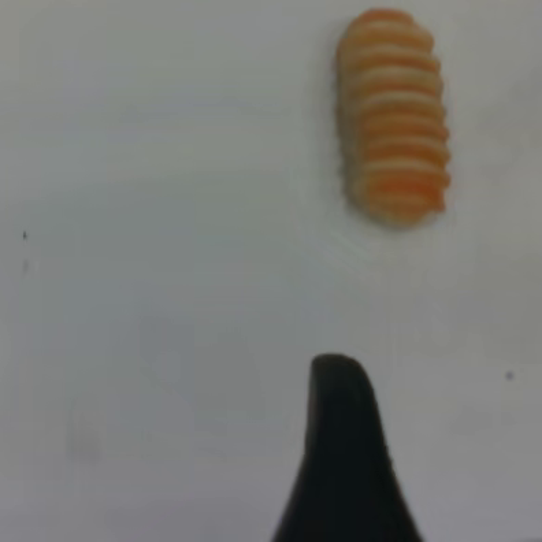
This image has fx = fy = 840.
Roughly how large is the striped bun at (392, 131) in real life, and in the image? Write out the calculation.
Real span ≈ 14.8 cm
Opposite edges: (381, 8), (401, 227)
Span in pixels = sqrt((401 - 381)^2 + (227 - 8)^2) = 220 px
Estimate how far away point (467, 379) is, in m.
0.481
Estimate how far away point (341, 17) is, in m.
0.588
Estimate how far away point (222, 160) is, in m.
0.541
